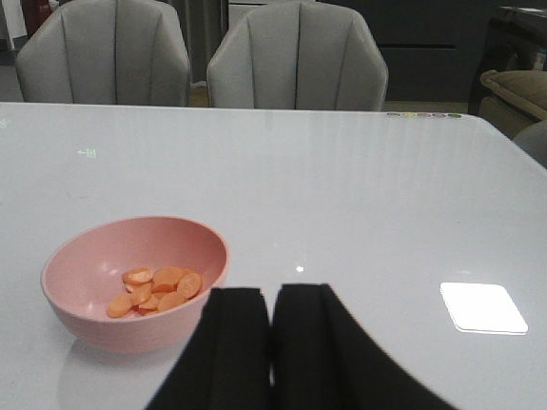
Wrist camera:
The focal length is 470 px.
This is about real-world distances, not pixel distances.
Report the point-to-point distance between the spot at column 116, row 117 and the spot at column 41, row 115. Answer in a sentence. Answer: It's about 140 millimetres.
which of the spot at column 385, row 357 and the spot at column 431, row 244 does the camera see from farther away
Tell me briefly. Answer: The spot at column 431, row 244, I'd say.
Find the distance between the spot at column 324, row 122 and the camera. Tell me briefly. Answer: Roughly 835 millimetres from the viewpoint.
